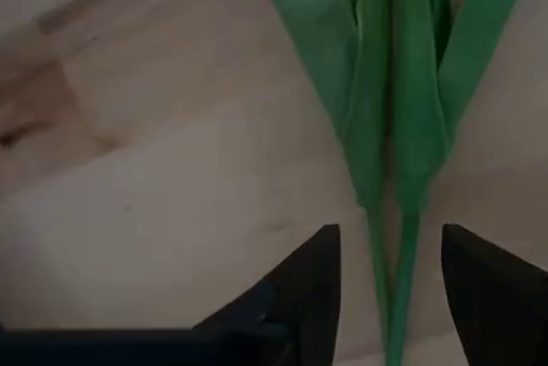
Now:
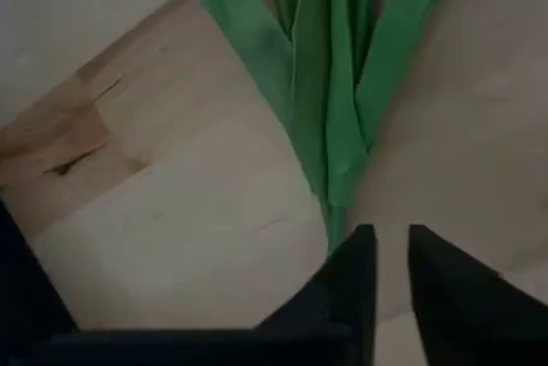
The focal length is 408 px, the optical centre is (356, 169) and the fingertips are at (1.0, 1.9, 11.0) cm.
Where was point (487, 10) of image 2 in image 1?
out of view
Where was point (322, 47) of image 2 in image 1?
[383, 27]
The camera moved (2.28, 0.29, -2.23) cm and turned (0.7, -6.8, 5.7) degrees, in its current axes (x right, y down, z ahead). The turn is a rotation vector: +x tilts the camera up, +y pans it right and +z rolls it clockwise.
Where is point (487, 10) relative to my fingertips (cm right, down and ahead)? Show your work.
In image 1: out of view, so can't triangulate
Depth ≈ 12.8 cm
Right of the camera = (x - centre x) · depth / focal length = (487 - 356) · 12.8 / 408 = 4.1 cm
Down from the camera = (y - centre y) · depth / focal length = (10 - 169) · 12.8 / 408 = -5.0 cm
Offset = (right, down, depth) - fingertips = (4.1, -5.0, 12.8) - (1.0, 1.9, 11.0) = (3.1, -6.9, 1.8) cm
Between the fingers? no
